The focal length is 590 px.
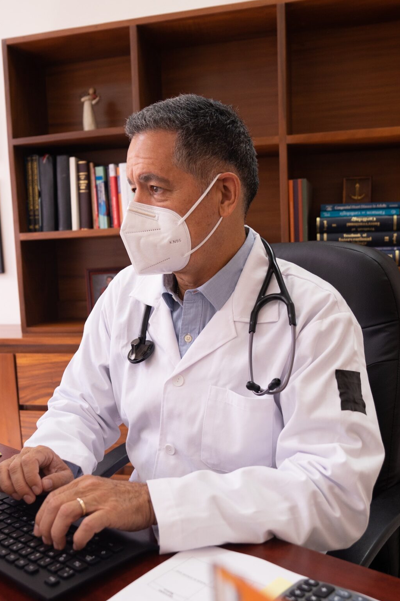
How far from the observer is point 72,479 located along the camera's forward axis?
1.04 m

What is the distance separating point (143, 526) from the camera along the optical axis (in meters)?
0.82

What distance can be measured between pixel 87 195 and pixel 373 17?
1.22 metres

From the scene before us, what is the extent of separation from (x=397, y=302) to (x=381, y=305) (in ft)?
0.10

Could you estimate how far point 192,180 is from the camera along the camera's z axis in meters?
1.26

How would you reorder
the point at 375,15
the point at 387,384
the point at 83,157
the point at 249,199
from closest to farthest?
the point at 387,384
the point at 249,199
the point at 375,15
the point at 83,157

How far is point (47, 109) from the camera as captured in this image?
8.52 feet

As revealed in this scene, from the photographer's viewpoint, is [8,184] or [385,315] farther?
[8,184]

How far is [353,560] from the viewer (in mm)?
921

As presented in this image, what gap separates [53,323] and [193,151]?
1404 millimetres

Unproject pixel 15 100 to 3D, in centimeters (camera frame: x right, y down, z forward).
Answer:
(-72, -78, 231)

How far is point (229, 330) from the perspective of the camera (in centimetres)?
118

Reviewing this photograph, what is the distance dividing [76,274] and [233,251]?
55.7 inches

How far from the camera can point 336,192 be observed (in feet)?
7.58

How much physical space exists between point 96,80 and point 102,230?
0.76m

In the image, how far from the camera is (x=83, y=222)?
2.29 meters

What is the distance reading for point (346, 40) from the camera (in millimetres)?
2258

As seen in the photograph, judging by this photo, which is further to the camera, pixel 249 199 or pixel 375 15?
pixel 375 15

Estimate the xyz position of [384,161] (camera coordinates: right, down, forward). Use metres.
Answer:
(0.69, -0.52, 2.26)

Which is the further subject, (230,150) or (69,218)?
(69,218)

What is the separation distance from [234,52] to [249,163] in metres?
1.20

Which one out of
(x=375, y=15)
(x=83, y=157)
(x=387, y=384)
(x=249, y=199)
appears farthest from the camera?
(x=83, y=157)

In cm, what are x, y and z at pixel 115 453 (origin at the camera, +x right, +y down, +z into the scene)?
(-19, 35, 134)
